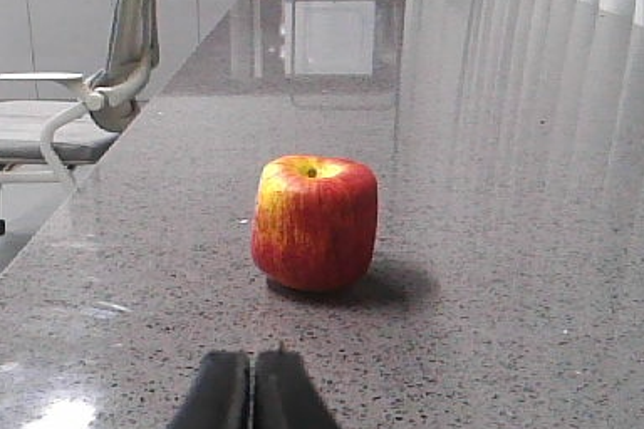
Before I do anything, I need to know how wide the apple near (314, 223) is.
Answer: 6.6 centimetres, roughly.
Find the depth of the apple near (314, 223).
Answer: Around 42.1 centimetres.
